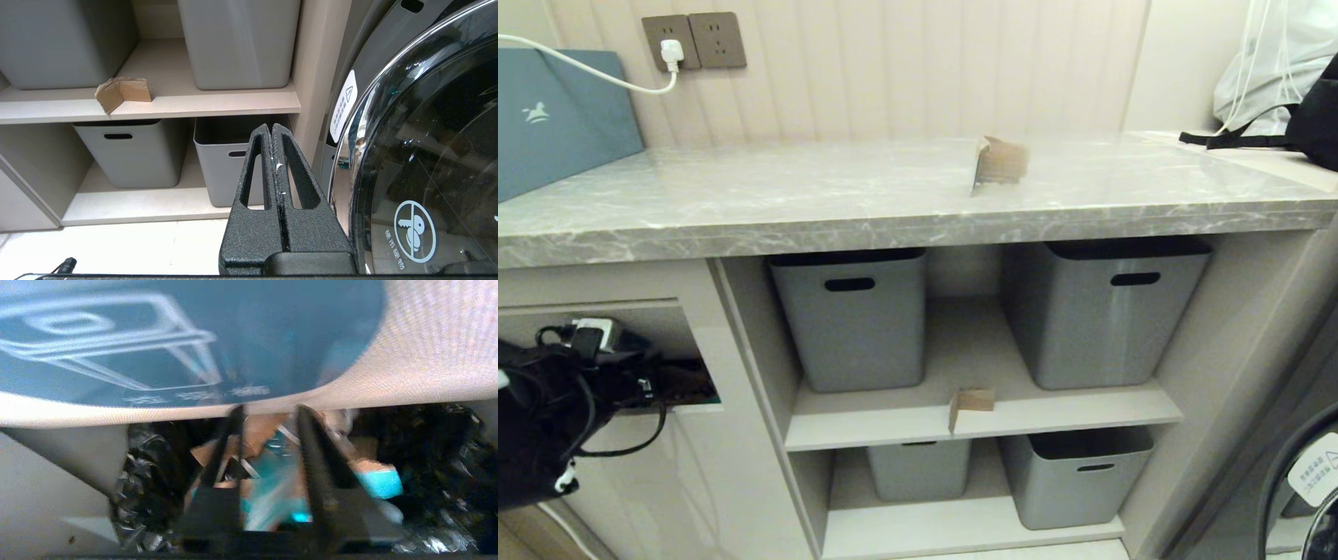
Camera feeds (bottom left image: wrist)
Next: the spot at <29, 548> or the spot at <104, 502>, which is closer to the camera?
The spot at <29, 548>.
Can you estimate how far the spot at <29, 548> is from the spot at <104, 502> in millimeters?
83 millimetres.
